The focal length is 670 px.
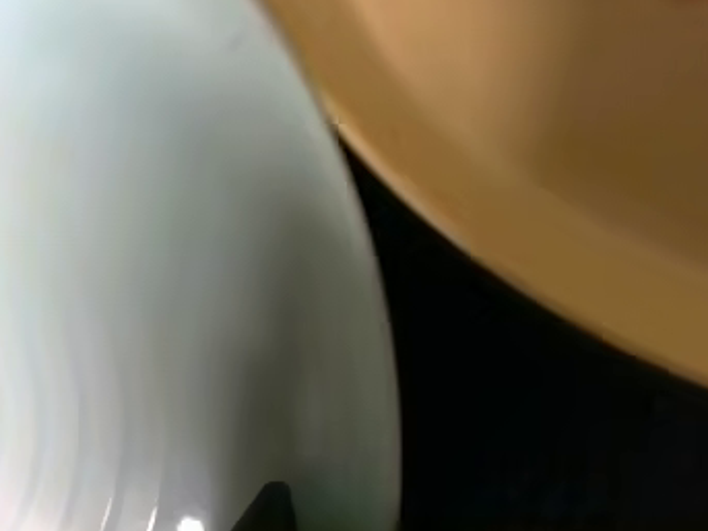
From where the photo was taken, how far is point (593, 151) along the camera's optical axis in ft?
0.287

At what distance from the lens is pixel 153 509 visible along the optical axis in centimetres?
10.3

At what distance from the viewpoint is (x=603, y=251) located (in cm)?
8.5

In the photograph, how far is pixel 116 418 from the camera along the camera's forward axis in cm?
10.3

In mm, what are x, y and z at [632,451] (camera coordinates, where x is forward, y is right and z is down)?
(92, 38, 26)

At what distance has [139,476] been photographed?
10.3 centimetres

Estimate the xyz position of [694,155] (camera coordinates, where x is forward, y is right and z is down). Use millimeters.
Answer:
(86, 43, -14)

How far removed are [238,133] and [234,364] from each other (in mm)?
35

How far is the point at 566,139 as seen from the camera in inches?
3.47

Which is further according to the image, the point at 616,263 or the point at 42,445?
the point at 42,445

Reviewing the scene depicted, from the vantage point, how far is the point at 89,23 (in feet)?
0.337

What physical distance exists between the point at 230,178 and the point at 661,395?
0.224ft

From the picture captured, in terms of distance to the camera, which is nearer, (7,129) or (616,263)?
(616,263)

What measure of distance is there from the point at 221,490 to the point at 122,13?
0.074 metres

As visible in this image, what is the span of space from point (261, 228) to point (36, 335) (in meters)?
0.041

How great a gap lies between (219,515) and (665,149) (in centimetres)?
8.2

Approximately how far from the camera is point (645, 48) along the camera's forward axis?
8.8 centimetres

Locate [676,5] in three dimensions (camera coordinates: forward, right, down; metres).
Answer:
(0.087, 0.041, -0.033)

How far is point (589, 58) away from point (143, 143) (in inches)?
2.54

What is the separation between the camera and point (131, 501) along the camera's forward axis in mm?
103
